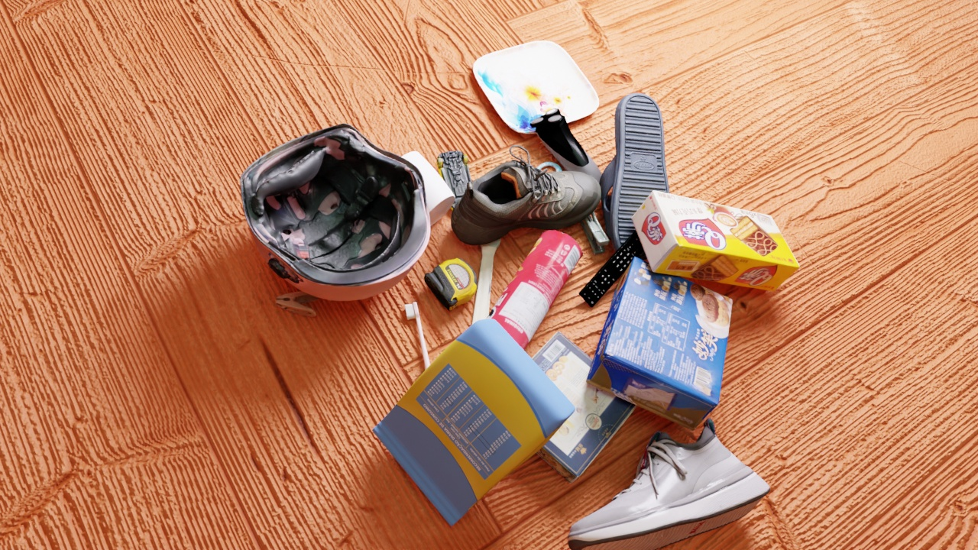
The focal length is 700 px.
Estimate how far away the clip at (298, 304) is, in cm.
95.6
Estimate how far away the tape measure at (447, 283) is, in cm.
99.3
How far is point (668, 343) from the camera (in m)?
0.917
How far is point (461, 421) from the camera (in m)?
0.787
